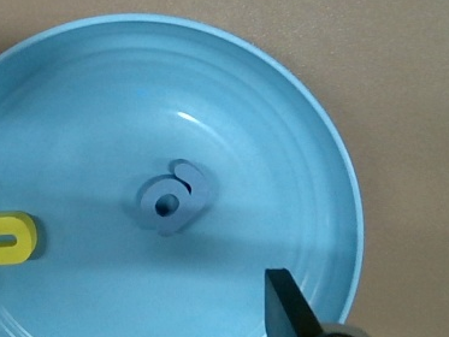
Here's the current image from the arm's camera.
In the approach direction, what's the distance between the fingertips and the sky blue plate at x=277, y=106? Tell me briefly. 1.9 inches ahead.
Need to align with the sky blue plate at x=277, y=106: what's my horizontal and vertical correction? Answer in a sentence. Translate 2.5 inches to the right and 2.1 inches up.
